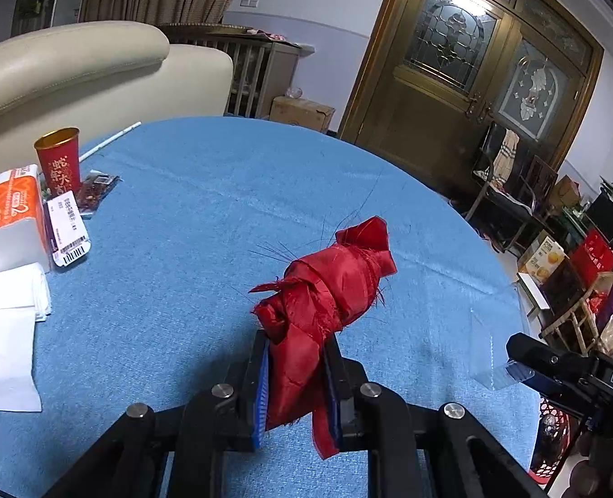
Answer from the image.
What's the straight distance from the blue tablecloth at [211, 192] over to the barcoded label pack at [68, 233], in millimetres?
203 mm
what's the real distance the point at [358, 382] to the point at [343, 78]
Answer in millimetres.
2698 mm
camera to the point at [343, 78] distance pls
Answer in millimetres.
2211 mm
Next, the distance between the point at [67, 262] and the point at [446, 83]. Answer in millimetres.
2837 mm
